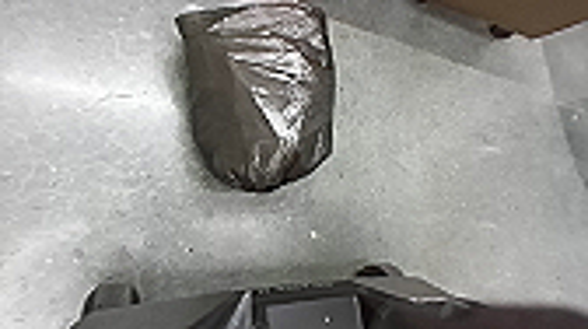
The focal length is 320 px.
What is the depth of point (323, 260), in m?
0.81
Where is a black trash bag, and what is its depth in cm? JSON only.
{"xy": [260, 57], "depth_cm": 55.1}
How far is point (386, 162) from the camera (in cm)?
94.1
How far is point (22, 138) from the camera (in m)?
0.56
